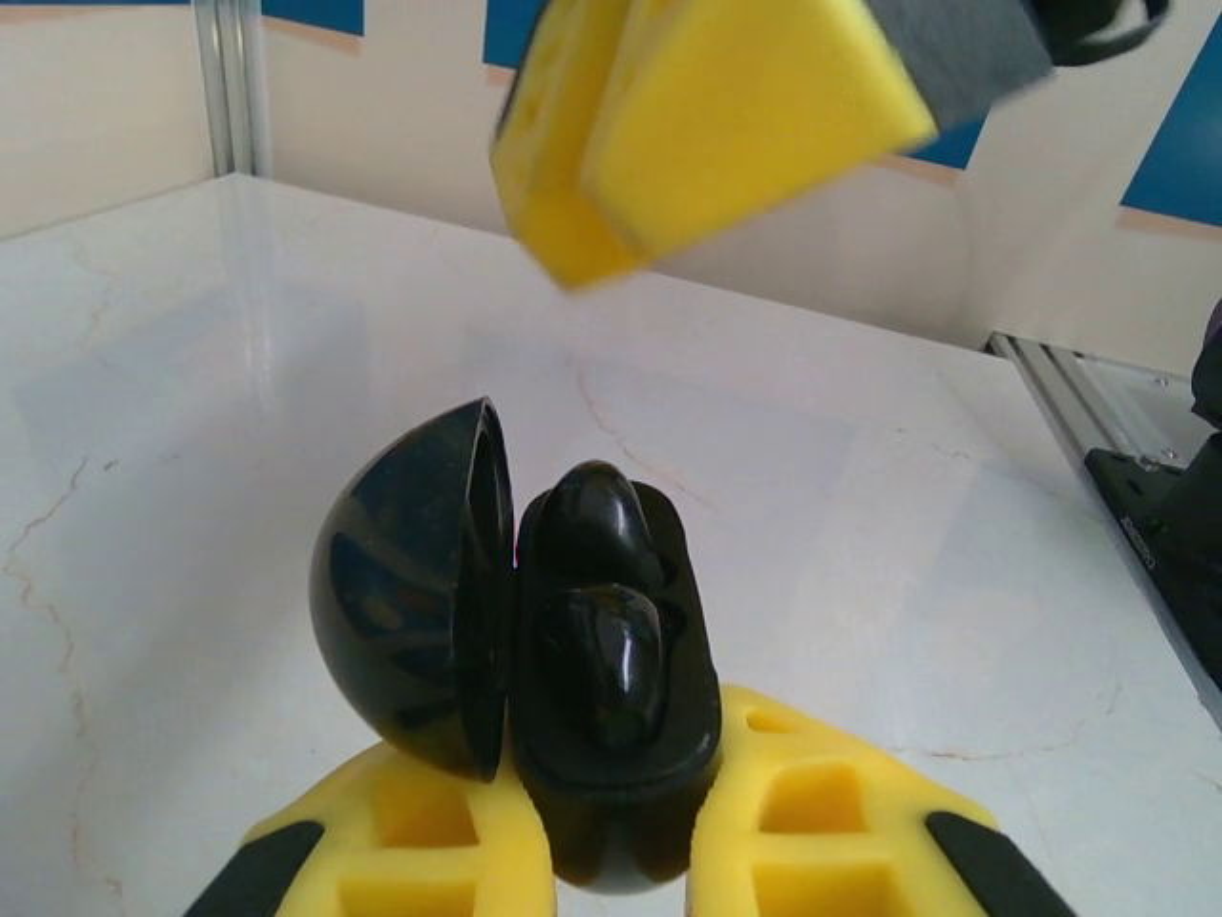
Determine whether the seated earbud near (596, 631) is narrower than 0.03 meters. Answer: Yes
Camera distance of the seated earbud near (596, 631), in metres? Answer: 0.075
